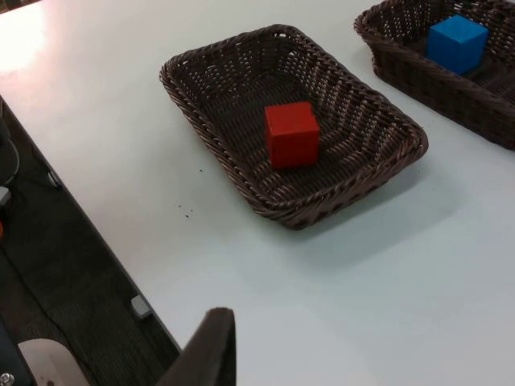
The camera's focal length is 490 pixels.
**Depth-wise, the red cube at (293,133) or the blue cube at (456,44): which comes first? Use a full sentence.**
Between the red cube at (293,133) and the blue cube at (456,44), the one that comes first in depth is the red cube.

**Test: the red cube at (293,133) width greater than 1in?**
Yes

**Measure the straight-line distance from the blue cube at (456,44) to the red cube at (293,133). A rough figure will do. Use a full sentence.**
Measured point to point, the blue cube at (456,44) and the red cube at (293,133) are 10in apart.

